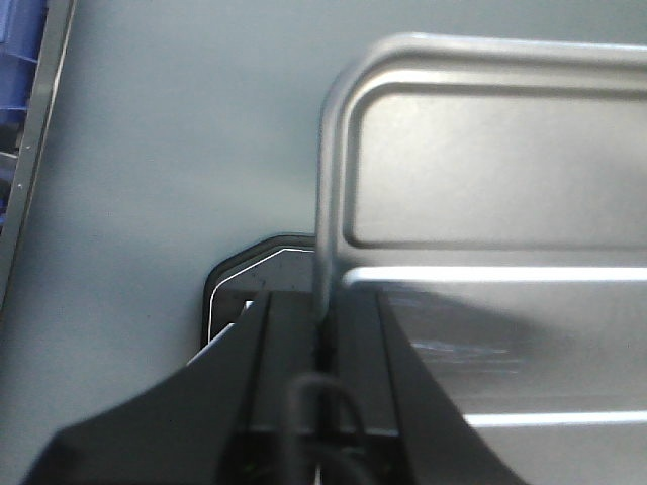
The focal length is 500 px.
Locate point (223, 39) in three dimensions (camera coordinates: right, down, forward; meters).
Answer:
(-0.153, -0.314, 0.874)

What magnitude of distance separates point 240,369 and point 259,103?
2.731ft

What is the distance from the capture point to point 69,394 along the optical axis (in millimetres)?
1023

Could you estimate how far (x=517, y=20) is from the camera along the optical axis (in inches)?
40.02

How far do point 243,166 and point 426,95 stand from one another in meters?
0.785

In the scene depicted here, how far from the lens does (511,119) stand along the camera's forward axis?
114 mm

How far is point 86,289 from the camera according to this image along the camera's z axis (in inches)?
38.63

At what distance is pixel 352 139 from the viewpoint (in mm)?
119

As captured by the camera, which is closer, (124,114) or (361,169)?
(361,169)

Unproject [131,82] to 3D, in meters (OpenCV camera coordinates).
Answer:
(-0.307, -0.236, 0.857)

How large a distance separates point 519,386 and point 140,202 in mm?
886

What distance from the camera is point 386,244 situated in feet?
0.390

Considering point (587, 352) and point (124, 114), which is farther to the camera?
point (124, 114)

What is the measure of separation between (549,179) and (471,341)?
44mm

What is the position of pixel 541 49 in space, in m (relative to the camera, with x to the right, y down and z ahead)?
(0.057, -0.042, 0.124)

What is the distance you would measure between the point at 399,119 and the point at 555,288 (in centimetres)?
5.7

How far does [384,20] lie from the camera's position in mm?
998

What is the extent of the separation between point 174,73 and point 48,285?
49.0 centimetres

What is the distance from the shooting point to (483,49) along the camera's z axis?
0.121 meters

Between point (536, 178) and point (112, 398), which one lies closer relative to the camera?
point (536, 178)

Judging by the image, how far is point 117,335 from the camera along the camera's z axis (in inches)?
39.67
